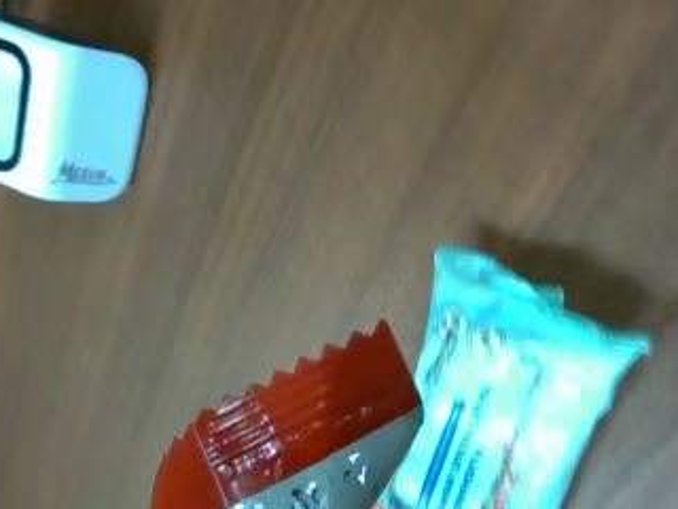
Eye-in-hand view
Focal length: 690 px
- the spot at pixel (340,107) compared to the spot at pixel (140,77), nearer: The spot at pixel (340,107)
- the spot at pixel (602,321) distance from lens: 0.263m
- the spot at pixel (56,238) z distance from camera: 0.482m
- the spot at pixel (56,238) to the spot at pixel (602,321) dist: 0.375m
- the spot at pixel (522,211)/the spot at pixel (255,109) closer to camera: The spot at pixel (522,211)
